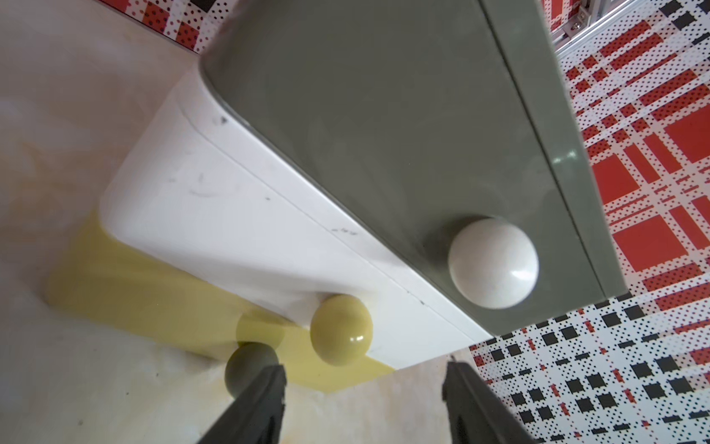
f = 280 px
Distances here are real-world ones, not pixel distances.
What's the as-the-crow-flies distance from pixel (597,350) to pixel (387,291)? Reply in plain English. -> Looks like 56.9 centimetres.
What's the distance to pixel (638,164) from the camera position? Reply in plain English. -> Looks like 46.3 centimetres.
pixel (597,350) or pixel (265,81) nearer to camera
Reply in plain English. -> That's pixel (265,81).
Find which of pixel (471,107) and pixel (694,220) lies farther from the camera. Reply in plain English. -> Pixel (694,220) is farther.
